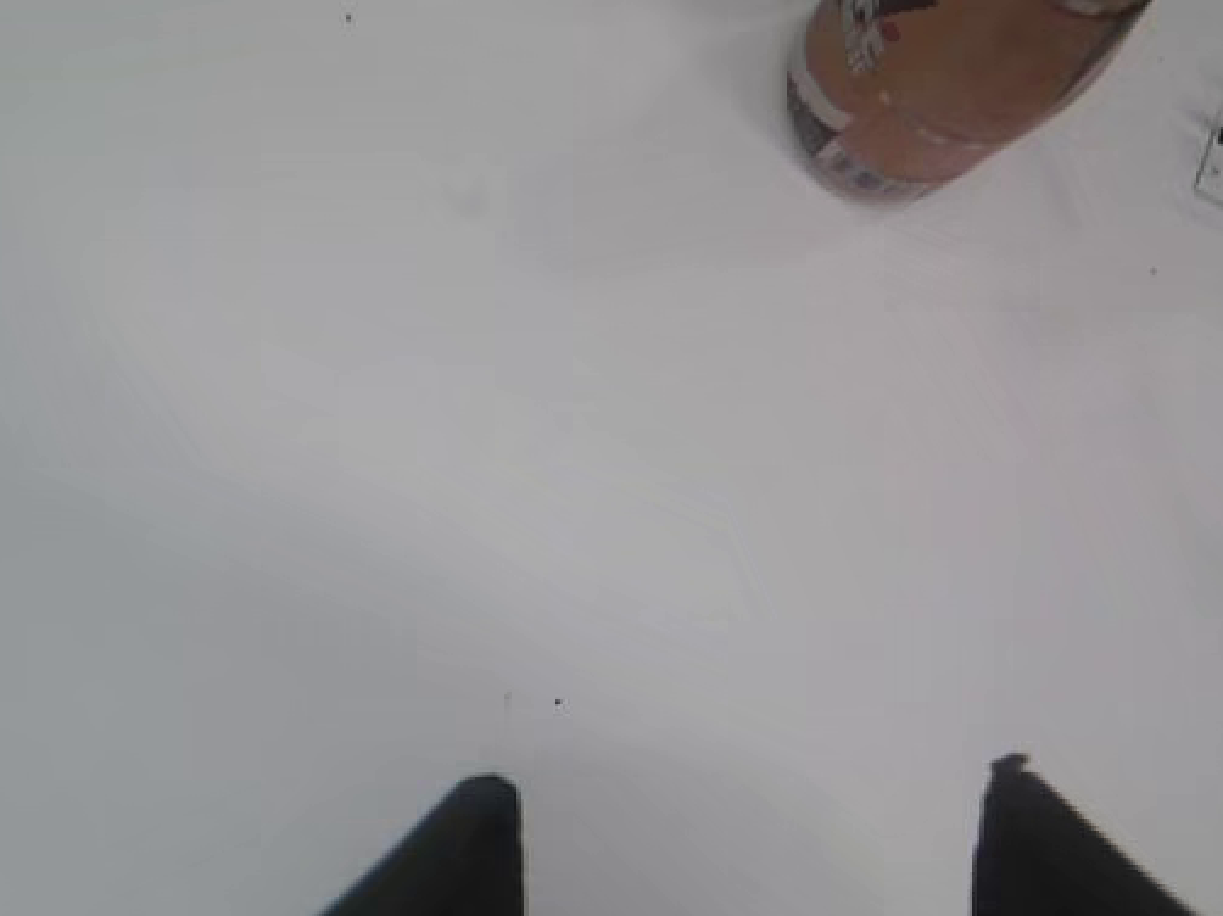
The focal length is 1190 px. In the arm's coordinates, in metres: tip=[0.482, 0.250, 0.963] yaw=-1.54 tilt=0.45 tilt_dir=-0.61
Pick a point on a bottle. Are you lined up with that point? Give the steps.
Bottle: at (909, 91)
Where the gripper would land: (529, 659)
Error right in the picture ~ 0.073 m
Error up in the picture ~ 0.129 m
Picture right, in the arm's axes = (cos(yaw), sin(yaw)) = (cos(-1.54), sin(-1.54)) = (0.031, -1.000)
Picture up, in the arm's axes = (-sin(yaw), cos(yaw)) = (1.000, 0.031)
Move = error right * picture right + error up * picture up = 0.073 * (0.031, -1.000) + 0.129 * (1.000, 0.031) = (0.131, -0.069) m
New position = tip + move = (0.482, 0.250) + (0.131, -0.069) = (0.613, 0.181) m
Length of the move = sqrt(0.131**2 + (-0.069)**2) = 0.148 m
Lined up (within 0.02 m)? 0.148 >= 0.02, so no
